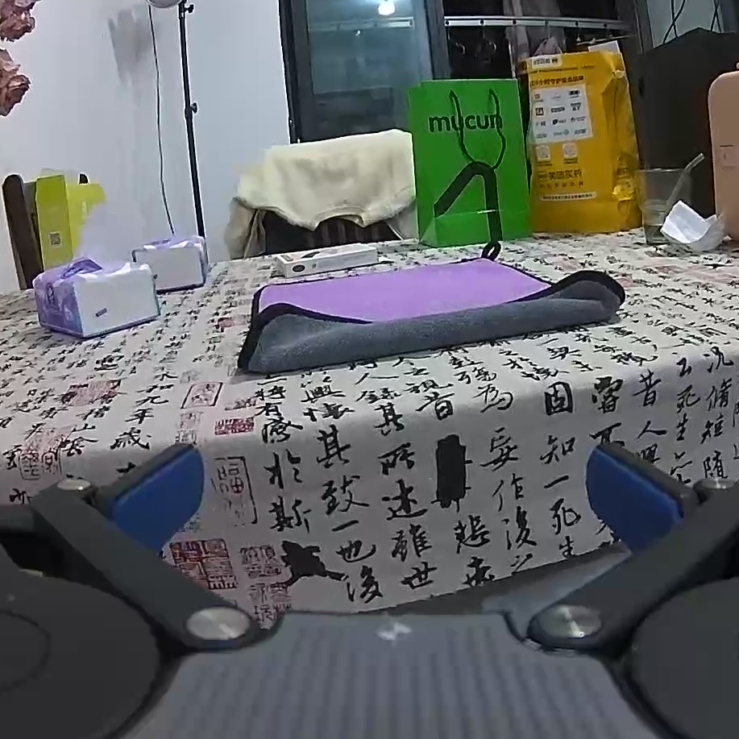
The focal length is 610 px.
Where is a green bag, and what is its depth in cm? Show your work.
Pixel: (469, 161)
Endpoints: (415, 165), (526, 155)
Apparent size = sqrt((526 - 415)^2 + (165 - 155)^2) = 111 px
Real size: about 18.6 cm
Depth = focal length * real size / apparent size = 610 * 18.6 / 111 = 102.2 cm
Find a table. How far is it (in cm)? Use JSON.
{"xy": [681, 384], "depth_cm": 34.6}
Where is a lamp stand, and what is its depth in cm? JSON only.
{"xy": [188, 103], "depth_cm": 196.5}
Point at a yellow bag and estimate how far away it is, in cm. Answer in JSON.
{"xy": [576, 155], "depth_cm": 95.7}
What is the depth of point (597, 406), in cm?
33.8
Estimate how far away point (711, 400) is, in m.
0.353
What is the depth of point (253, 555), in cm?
31.7
